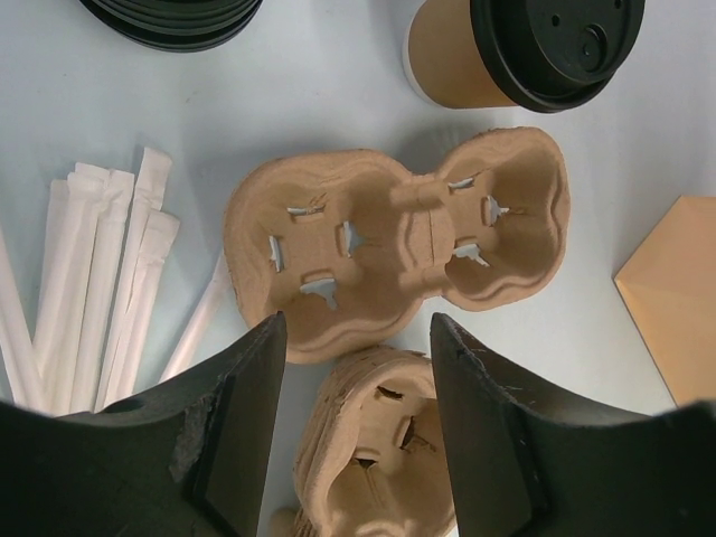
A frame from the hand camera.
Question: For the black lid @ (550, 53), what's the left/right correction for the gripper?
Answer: 7.9 cm right

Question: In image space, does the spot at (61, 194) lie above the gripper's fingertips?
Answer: yes

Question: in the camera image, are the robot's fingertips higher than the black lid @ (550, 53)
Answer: no

